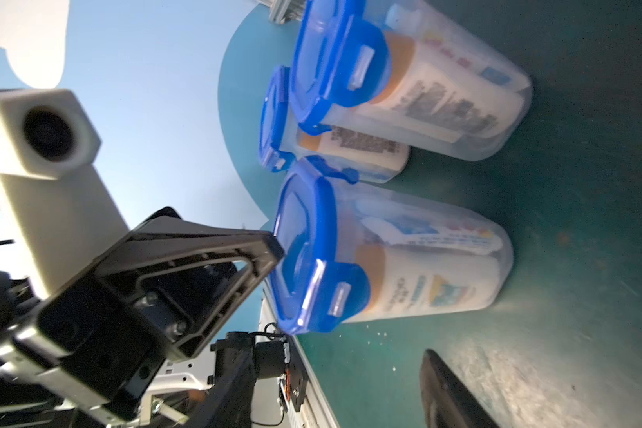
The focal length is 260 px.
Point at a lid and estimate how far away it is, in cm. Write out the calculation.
Pixel: (321, 288)
Opposite edges: (306, 157), (324, 331)
Apparent span = sqrt((324 - 306)^2 + (331 - 157)^2) = 175 px
Actual span: about 8.3 cm
Distance = focal length * actual span / apparent span = 260 * 8.3 / 175 = 12.3 cm
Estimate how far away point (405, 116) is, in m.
0.156
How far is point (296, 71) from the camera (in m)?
0.172
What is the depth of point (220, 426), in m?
0.071
